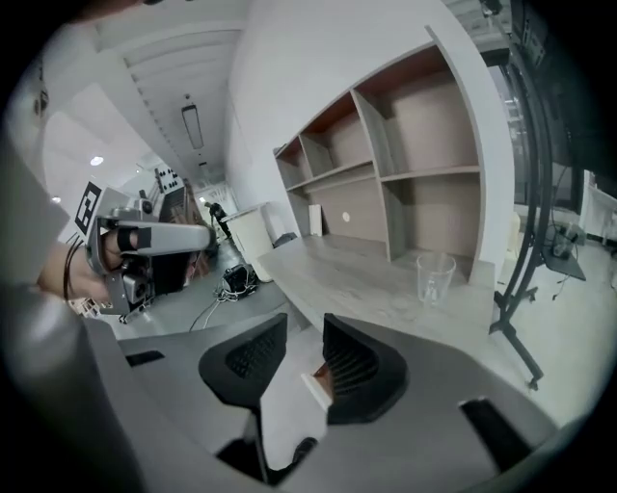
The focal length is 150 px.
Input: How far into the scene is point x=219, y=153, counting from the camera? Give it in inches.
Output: 131 in
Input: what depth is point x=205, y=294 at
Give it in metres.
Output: 1.65 m
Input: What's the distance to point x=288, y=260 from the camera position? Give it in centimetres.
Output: 74 cm
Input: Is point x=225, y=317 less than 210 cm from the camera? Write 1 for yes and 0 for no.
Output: 1
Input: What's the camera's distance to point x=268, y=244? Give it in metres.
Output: 1.51 m
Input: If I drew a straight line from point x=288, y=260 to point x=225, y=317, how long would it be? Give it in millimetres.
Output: 979 mm
